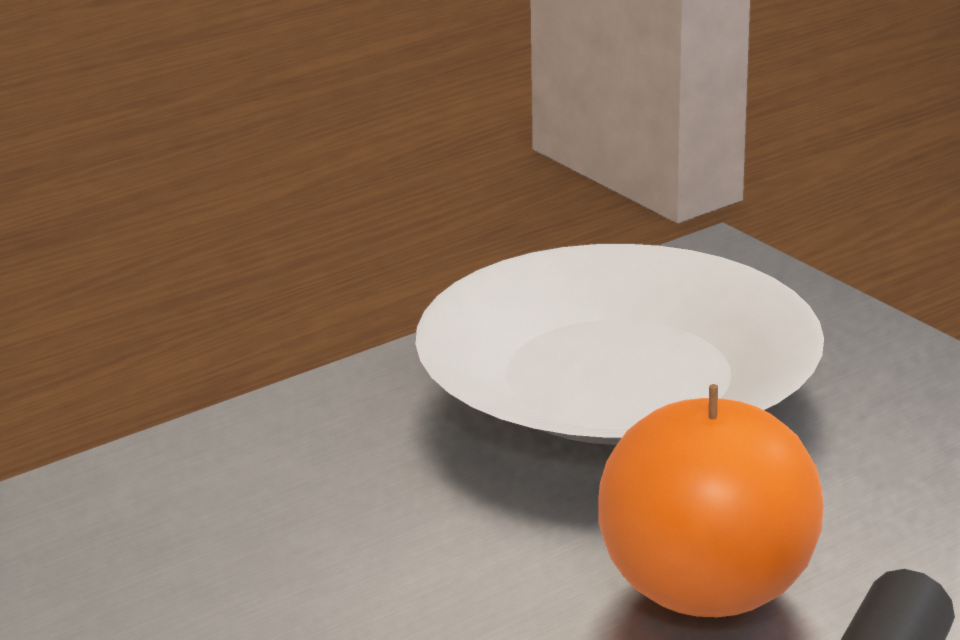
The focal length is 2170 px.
Operator: Where along the depth axis is the plate near (615,337), counting from the camera, in mm? Roughly is fine. Format: JSON
Robot: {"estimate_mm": 777}
Operator: I need to know which of the spot at pixel (701,466) and the spot at pixel (354,237) is farther from the camera. Format: JSON
Robot: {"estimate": "spot at pixel (354,237)"}
Operator: Does the spot at pixel (596,527) appear closer to the camera than the spot at pixel (377,203) in this picture? Format: JSON
Robot: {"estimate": true}
Operator: Depth reading at the spot at pixel (189,582), in mm? Roughly is fine. Format: JSON
Robot: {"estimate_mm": 655}
Operator: camera to the spot at pixel (773,426) distance pls
In mm, please. Roughly is fine. Format: JSON
Robot: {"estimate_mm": 618}
Operator: How far into the scene is the spot at pixel (941,262), counting from the camera, in mm? Roughly is fine. Format: JSON
Robot: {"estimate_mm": 2870}
Operator: Checking: how far is the plate near (615,337) from the spot at pixel (189,582), in mm? Roughly is fine. Format: JSON
Robot: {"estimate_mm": 197}
